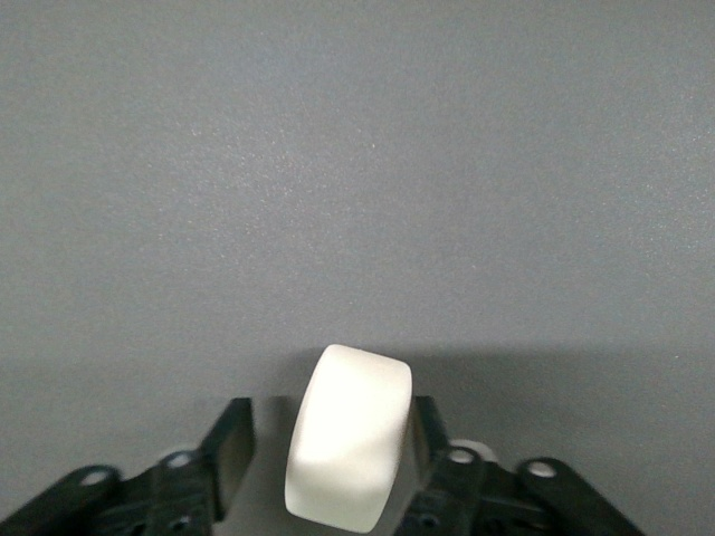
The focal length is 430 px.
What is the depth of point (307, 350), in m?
0.175
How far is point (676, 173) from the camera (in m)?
0.174
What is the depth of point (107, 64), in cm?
18.0
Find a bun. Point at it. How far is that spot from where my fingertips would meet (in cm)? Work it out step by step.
Where the fingertips would meet: at (333, 436), depth ≈ 16.4 cm
Bun: at (349, 436), depth ≈ 13.2 cm
Forward = object depth − fingertip depth = 13.2 − 16.4 = -3.2 cm
Right of the fingertips ≈ 0.7 cm
Down from the fingertips ≈ -1.2 cm
Straight-line distance = √(forward² + right² + down²) = √((-3.2)² + 0.7² + (-1.2)²) = 3.5 cm
